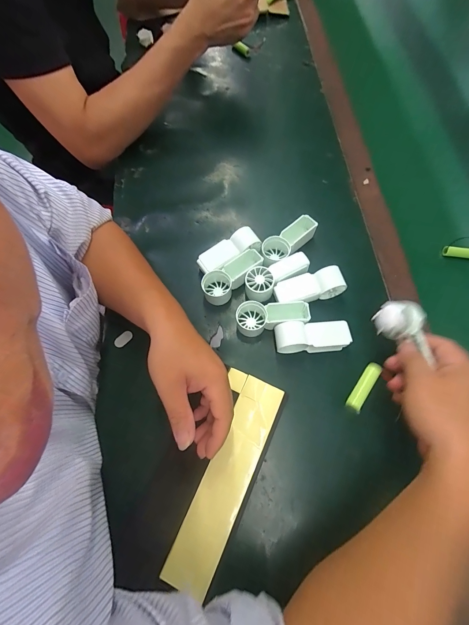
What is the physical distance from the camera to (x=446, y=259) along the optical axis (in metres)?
0.451

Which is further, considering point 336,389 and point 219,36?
point 219,36

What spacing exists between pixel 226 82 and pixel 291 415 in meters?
0.675

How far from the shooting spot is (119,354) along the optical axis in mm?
397

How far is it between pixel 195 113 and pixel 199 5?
0.151 metres

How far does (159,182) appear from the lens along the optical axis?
1.691ft

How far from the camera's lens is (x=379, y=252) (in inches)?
17.42

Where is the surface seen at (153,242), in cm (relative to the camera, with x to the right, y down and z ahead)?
(-12.6, -10.9, 45.8)

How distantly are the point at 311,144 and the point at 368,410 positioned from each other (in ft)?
1.533

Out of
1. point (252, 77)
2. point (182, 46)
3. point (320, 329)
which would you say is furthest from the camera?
point (252, 77)

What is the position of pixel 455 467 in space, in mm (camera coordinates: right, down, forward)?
(172, 121, 228)

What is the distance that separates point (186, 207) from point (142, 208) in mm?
74

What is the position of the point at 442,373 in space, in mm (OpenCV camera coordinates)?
(185, 54, 261)

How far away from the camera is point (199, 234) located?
1.532 feet

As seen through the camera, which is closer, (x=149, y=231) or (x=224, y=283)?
(x=224, y=283)

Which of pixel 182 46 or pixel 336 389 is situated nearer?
pixel 336 389

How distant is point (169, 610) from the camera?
20.5 centimetres

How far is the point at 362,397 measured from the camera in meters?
0.296

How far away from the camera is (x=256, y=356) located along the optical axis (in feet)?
1.305

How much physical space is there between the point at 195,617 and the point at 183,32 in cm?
70.4

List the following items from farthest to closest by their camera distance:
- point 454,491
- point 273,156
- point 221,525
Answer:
point 273,156 > point 221,525 > point 454,491

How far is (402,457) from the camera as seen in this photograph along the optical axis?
34.0 cm

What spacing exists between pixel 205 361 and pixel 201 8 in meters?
0.542
